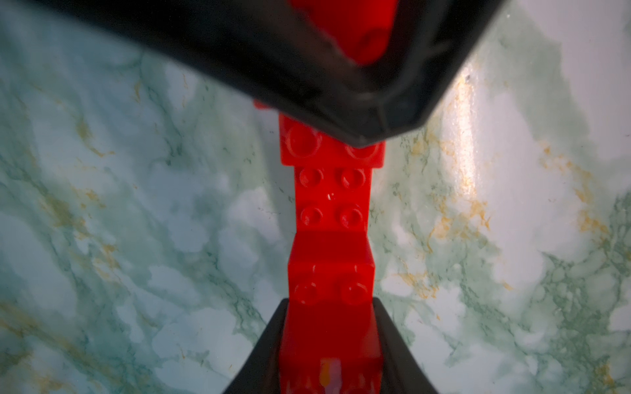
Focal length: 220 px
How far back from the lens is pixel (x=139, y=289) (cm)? 16.0
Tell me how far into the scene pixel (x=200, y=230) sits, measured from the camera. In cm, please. 14.3
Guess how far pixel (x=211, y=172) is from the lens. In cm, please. 13.0
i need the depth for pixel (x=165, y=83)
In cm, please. 11.5
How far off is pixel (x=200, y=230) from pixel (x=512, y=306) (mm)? 220
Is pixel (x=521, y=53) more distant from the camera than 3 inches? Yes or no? Yes
